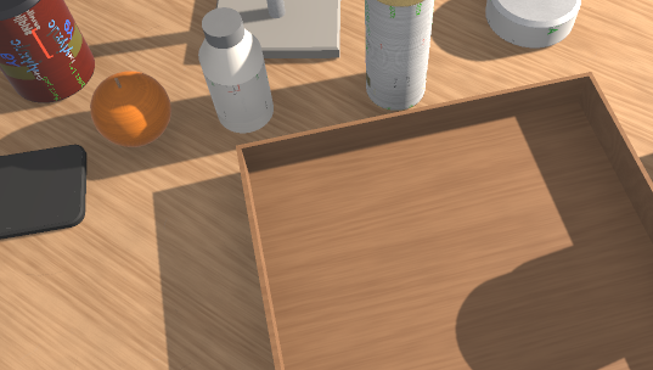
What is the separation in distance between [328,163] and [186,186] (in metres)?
0.12

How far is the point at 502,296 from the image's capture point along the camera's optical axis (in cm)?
49.3

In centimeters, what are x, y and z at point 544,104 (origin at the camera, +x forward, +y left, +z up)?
(57.0, -19.0, 7.1)

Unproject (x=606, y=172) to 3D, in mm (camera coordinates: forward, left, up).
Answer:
(540, -232, 11)

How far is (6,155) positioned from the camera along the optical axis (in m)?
0.58

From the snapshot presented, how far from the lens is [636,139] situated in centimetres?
55.8

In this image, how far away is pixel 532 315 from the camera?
0.48 m

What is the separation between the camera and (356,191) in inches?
21.48

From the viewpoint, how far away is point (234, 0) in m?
0.65

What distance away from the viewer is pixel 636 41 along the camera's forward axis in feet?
2.01

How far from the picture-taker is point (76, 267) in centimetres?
53.1
